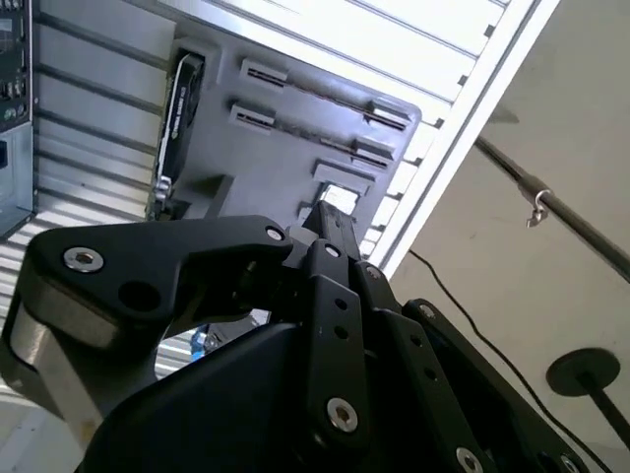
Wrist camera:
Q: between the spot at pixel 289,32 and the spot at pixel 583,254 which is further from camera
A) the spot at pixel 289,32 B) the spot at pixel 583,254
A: B
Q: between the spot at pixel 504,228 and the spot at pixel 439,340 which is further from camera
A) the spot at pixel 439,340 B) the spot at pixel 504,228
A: B
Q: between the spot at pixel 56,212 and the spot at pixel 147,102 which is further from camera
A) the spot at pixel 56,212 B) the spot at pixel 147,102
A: A
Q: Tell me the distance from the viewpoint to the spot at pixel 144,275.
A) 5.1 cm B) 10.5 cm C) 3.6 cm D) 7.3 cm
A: D
